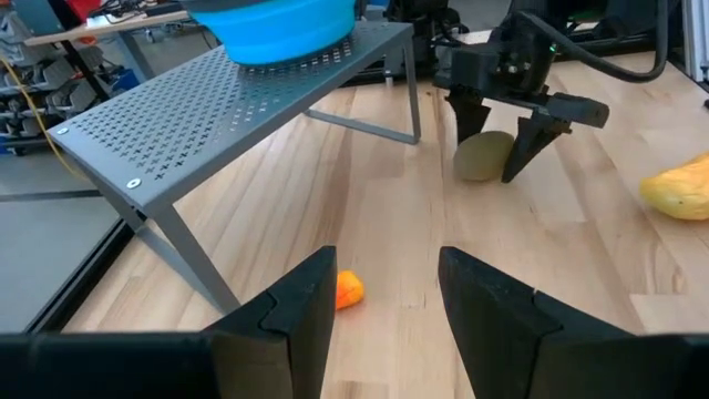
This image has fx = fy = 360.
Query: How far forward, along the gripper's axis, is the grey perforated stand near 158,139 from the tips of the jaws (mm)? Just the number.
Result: 196
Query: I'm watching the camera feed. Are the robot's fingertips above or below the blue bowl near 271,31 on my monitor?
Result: below
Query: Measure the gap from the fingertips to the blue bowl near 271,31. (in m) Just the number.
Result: 0.280
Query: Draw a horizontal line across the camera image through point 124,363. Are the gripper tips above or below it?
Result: above
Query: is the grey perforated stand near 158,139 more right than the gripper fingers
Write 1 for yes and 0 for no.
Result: 0
